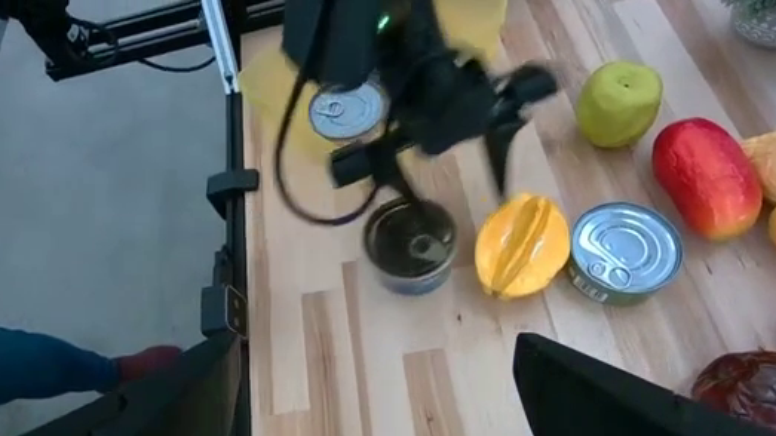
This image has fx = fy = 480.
Suppose another picture is butted against this photo's right edge. Is the green apple nearer that shared border than the opposite edge?
Answer: yes
Would the red fruit at 707,175 mostly fit inside a crop of the image's right half?
Answer: yes
